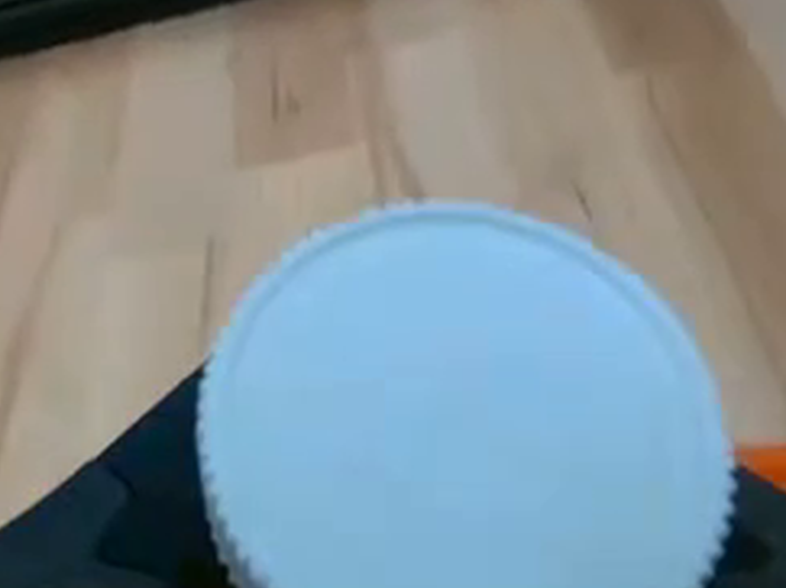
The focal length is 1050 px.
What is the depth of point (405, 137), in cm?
35.2
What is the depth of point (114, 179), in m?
0.377
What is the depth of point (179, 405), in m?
0.086
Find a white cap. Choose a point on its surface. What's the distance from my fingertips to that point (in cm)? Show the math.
Where the fingertips would meet: pixel (385, 376), depth: about 11.0 cm
White cap: pixel (464, 447), depth: about 5.0 cm
Forward = object depth - fingertip depth = 5.0 - 11.0 = -6.0 cm
Right of the fingertips: about -0.2 cm
Down from the fingertips: about -0.7 cm
Straight-line distance = sqrt(forward^2 + right^2 + down^2) = sqrt((-6.0)^2 + (-0.2)^2 + (-0.7)^2) = 6.0 cm
